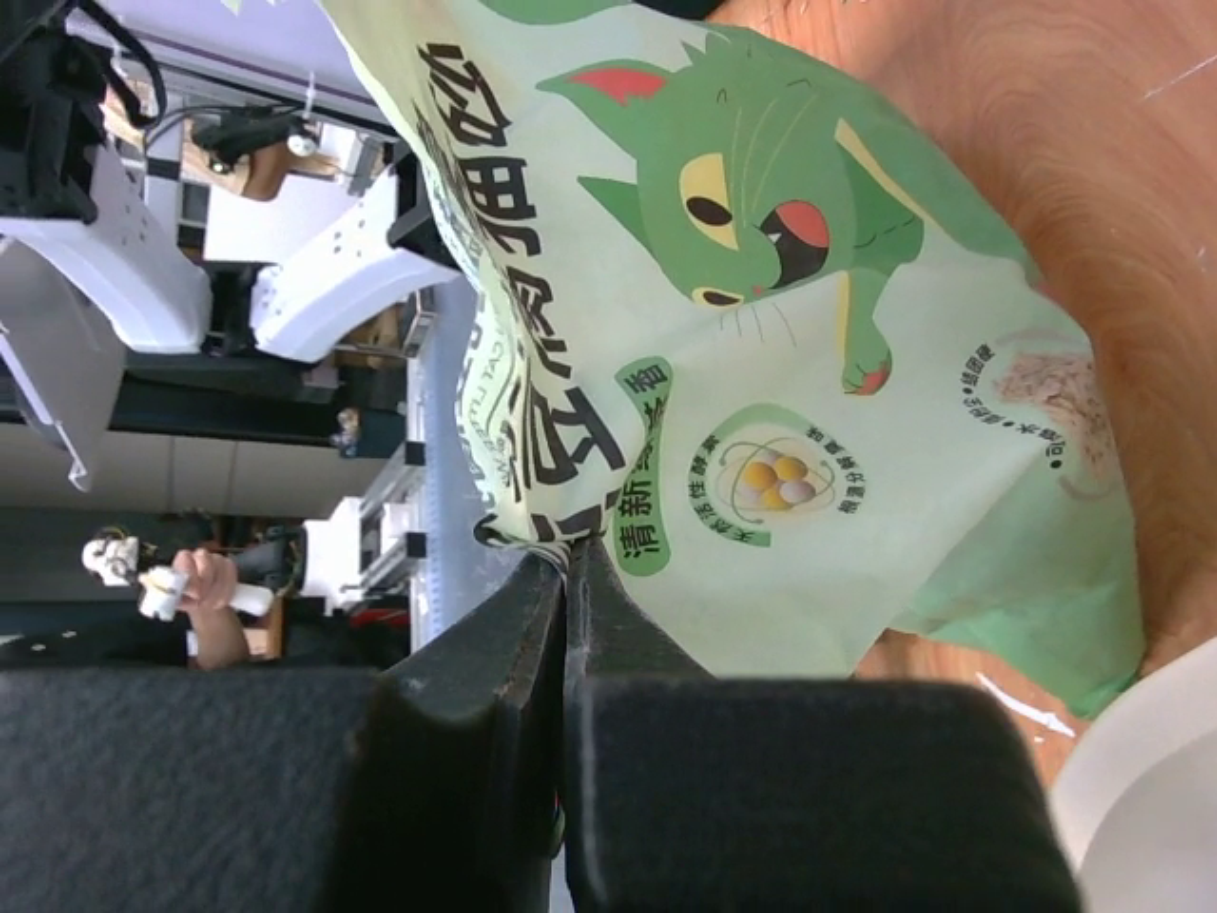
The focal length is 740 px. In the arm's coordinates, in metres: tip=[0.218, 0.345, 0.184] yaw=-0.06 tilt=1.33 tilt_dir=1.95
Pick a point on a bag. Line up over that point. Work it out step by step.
Bag: pixel (771, 360)
Where the gripper would land: (1045, 570)
Gap right in the image ≈ 0.017 m (measured in the arm's xy plane; from this camera angle, the point appears left of the landing spot)
Gap up in the image ≈ 0.042 m
Image right, in the arm's axes = (cos(yaw), sin(yaw)) = (cos(-0.06), sin(-0.06)) = (0.998, -0.060)
Image up, in the arm's axes = (-sin(yaw), cos(yaw)) = (0.060, 0.998)
Move = gap right × image right + gap up × image up = 0.017 × (0.998, -0.060) + 0.042 × (0.060, 0.998) = (0.019, 0.041) m
Target = tip + move = (0.218, 0.345) + (0.019, 0.041) = (0.237, 0.386) m
Distance to move = √(0.019² + 0.041²) = 0.045 m
Lined up to begin with (within 0.02 m)? 0.045 ≥ 0.02, so no
